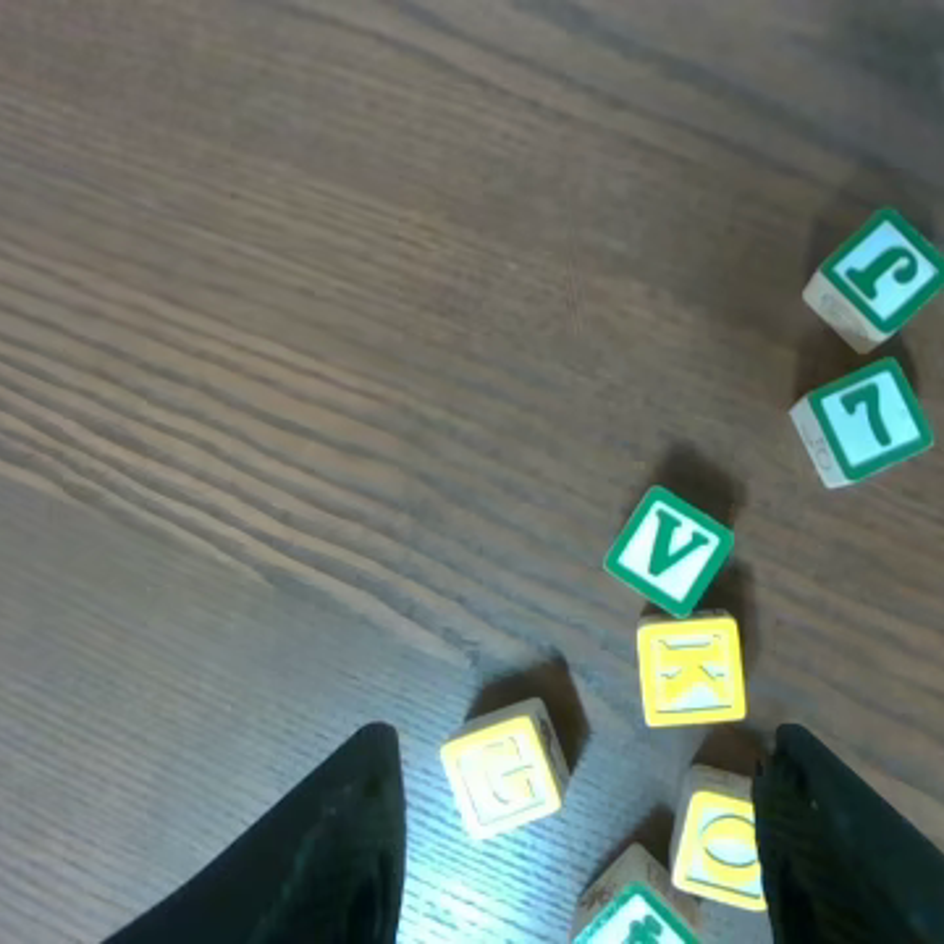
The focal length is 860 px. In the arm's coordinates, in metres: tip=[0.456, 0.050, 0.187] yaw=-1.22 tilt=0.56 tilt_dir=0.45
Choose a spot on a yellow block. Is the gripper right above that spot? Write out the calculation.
Yellow block: at (685, 646)
Where the gripper would land: (605, 632)
Error right in the image ≈ 0.025 m
Error up in the image ≈ -0.001 m
Image right, in the arm's axes = (cos(yaw), sin(yaw)) = (cos(-1.22), sin(-1.22)) = (0.344, -0.939)
Image up, in the arm's axes = (-sin(yaw), cos(yaw)) = (0.939, 0.344)
Move = error right × image right + error up × image up = 0.025 × (0.344, -0.939) + (-0.001) × (0.939, 0.344) = (0.008, -0.024) m
Goal = tip + move = (0.456, 0.050) + (0.008, -0.024) = (0.464, 0.026) m
Length of the move = √(0.008² + (-0.024)²) = 0.025 m
Lined up (within 0.02 m)? 0.025 ≥ 0.02, so no
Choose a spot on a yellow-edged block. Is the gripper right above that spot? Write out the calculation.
Yellow-edged block: at (504, 764)
Where the gripper would land: (605, 632)
Error right in the image ≈ -0.030 m
Error up in the image ≈ -0.037 m
Image right, in the arm's axes = (cos(yaw), sin(yaw)) = (cos(-1.22), sin(-1.22)) = (0.344, -0.939)
Image up, in the arm's axes = (-sin(yaw), cos(yaw)) = (0.939, 0.344)
Move = error right × image right + error up × image up = -0.030 × (0.344, -0.939) + (-0.037) × (0.939, 0.344) = (-0.045, 0.015) m
Goal = tip + move = (0.456, 0.050) + (-0.045, 0.015) = (0.411, 0.065) m
Length of the move = √((-0.045)² + 0.015²) = 0.047 m
Lined up (within 0.02 m)? 0.047 ≥ 0.02, so no
